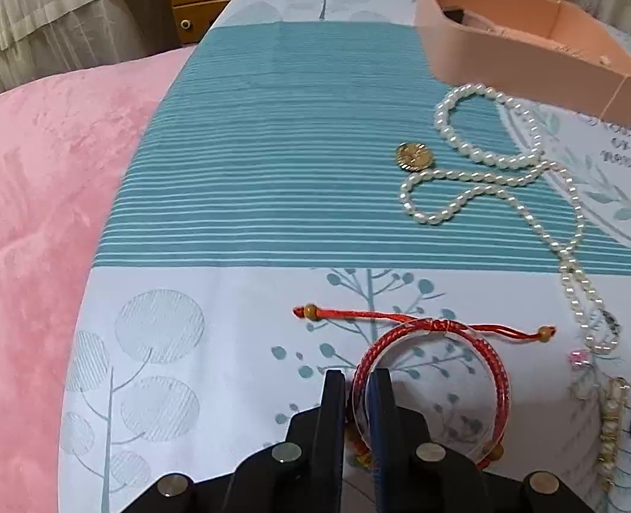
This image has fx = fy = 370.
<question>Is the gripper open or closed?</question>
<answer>Closed</answer>
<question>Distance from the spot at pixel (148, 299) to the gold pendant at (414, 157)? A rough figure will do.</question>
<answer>14 cm</answer>
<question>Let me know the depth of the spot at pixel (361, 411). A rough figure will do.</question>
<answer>12 cm</answer>
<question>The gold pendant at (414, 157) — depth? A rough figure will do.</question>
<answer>18 cm</answer>
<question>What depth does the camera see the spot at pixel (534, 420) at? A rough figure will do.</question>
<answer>12 cm</answer>
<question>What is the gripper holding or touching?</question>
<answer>Bracelet</answer>
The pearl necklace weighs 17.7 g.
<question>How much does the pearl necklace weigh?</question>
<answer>The pearl necklace weighs 17.7 g.</answer>
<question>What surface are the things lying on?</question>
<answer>A patterned tablecloth</answer>
